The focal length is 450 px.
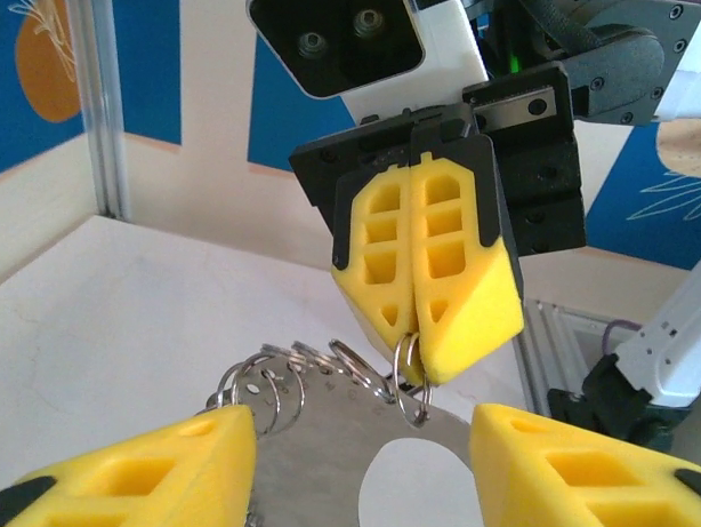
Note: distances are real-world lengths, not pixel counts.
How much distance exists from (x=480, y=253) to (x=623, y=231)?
694mm

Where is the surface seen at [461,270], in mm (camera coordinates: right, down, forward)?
(31, 2, 124)

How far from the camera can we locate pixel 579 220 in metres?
0.164

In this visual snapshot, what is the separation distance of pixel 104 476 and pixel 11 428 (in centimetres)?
48.4

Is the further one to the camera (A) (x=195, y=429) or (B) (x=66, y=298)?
(B) (x=66, y=298)

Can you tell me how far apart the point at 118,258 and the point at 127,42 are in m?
0.316

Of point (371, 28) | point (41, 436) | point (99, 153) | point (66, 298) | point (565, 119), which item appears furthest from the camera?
point (99, 153)

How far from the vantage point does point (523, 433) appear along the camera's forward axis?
7.5 cm

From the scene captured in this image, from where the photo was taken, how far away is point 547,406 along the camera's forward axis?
0.579 m

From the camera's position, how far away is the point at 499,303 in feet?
0.394

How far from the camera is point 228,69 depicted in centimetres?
65.0

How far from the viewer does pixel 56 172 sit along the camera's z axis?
65.6 centimetres

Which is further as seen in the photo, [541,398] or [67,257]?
[67,257]

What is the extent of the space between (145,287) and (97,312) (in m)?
0.072

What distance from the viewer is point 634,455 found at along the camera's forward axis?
68 mm

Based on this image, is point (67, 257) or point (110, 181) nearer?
point (67, 257)

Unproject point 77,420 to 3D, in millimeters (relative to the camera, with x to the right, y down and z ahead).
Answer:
(-276, 158, 453)

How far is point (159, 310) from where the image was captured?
0.597 m

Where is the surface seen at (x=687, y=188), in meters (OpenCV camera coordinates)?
(0.488, -0.109, 0.636)

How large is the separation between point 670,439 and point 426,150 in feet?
1.487

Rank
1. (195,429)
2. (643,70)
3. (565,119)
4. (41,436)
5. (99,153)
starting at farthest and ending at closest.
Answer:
(99,153) → (41,436) → (643,70) → (565,119) → (195,429)

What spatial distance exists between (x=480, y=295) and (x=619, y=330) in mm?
771

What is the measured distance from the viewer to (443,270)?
12.6 cm
